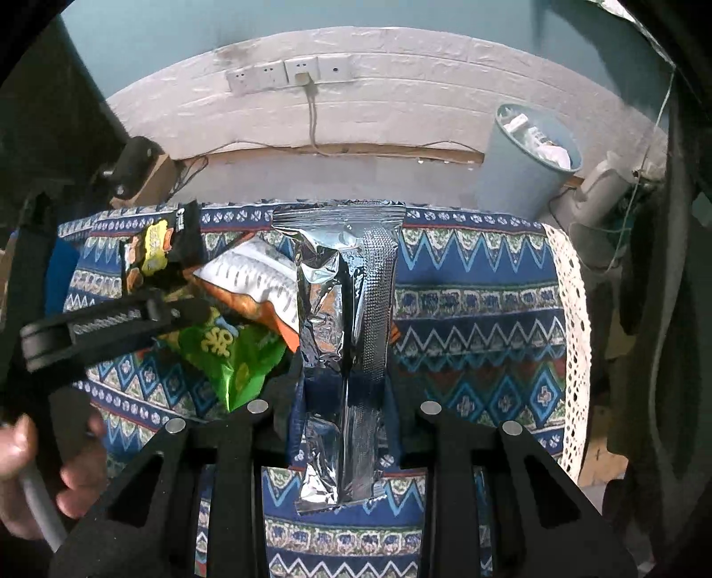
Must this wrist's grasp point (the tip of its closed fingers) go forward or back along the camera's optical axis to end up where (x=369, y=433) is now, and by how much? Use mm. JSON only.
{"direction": "back", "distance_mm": 34}

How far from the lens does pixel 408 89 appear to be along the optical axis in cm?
54.8

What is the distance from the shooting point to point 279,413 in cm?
7.6

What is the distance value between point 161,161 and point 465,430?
3.537 feet

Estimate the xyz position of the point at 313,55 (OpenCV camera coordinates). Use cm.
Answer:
(-7.3, -55.9, 48.1)

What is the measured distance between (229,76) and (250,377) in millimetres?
761

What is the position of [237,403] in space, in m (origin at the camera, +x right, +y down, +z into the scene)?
(-0.072, 0.077, 0.163)

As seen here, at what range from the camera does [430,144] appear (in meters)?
0.71

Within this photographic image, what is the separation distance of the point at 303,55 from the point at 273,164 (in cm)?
37.4

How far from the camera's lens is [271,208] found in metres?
0.24

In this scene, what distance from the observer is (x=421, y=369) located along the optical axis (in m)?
0.20

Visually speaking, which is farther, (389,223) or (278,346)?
(278,346)

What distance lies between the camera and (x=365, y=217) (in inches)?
3.40

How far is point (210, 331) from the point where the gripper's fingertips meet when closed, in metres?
0.10

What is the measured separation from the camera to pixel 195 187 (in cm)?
79.7

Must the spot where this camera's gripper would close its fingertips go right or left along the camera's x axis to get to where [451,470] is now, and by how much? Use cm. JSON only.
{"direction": "right", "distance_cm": 2.5}

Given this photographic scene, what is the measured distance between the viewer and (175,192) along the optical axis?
80.1 centimetres

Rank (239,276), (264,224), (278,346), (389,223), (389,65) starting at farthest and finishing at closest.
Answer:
(389,65) > (264,224) > (278,346) > (239,276) > (389,223)

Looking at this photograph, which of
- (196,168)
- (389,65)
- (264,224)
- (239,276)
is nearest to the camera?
(239,276)

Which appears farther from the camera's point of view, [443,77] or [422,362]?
[443,77]

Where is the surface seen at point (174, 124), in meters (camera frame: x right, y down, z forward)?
(-0.563, -0.542, 0.659)

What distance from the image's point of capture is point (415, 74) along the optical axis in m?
0.50

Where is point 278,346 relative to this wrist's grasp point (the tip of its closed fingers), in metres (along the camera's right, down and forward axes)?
(-0.050, 0.007, 0.067)

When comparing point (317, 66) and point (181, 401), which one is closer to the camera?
point (181, 401)

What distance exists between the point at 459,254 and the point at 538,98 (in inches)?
26.54

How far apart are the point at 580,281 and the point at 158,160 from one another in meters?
1.14
